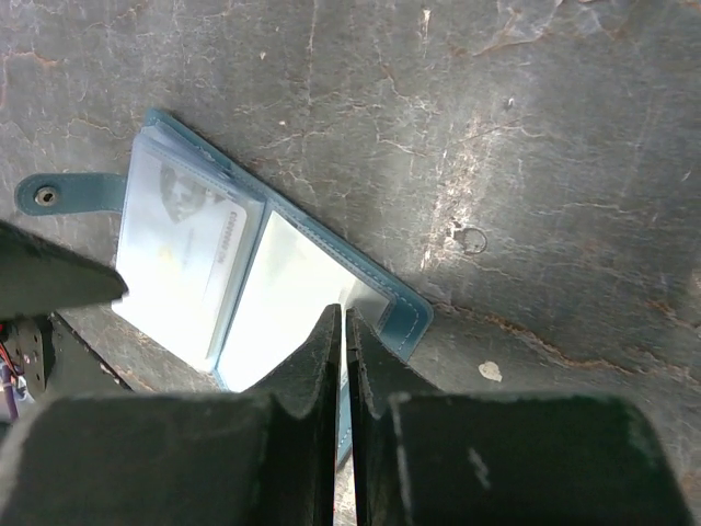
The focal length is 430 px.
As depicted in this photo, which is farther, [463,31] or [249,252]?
[249,252]

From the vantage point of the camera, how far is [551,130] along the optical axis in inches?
4.29

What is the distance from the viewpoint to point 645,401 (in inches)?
4.30

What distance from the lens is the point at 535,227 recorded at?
0.12 m

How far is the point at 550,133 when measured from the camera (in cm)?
10.9

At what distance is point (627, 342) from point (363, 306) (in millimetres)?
79

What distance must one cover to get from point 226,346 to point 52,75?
202mm

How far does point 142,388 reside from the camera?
27.2 cm

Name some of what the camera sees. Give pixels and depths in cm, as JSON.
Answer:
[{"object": "credit card", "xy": [181, 248], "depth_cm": 18.3}]

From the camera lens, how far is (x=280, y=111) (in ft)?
0.52

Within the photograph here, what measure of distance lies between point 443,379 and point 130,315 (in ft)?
0.53

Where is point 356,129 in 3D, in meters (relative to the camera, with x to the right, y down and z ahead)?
(0.003, -0.044, 0.142)

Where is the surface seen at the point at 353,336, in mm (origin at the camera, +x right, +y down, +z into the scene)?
(1, 19, 114)

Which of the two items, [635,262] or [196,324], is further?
[196,324]

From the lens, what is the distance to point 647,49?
9.4 centimetres

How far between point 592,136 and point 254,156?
11.9cm

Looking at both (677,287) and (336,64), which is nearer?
(677,287)

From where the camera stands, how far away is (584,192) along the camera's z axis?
0.353ft
